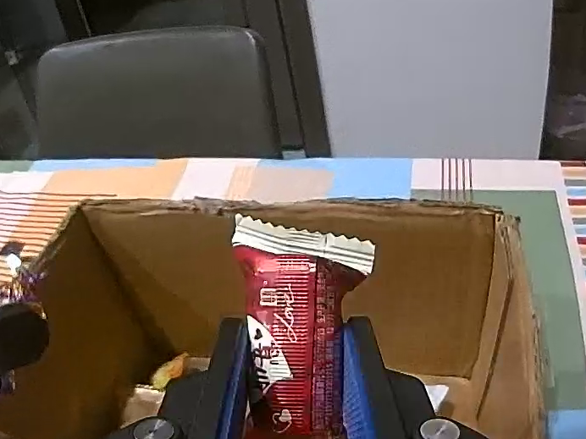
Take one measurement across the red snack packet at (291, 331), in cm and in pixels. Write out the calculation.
Actual size ≈ 4.8 cm
Endpoints: (277, 434), (305, 232)
Apparent size = √((305 − 277)² + (434 − 232)²) = 204 px
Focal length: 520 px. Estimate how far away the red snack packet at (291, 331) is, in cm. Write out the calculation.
Depth = focal length × actual size / apparent size = 520 × 4.8 / 204 = 12.2 cm
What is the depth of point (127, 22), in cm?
316.6
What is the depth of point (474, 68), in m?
1.21
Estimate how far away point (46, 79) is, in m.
0.66
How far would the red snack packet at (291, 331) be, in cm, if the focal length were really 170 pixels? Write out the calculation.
Depth = focal length × actual size / apparent size = 170 × 4.8 / 204 = 4.0 cm
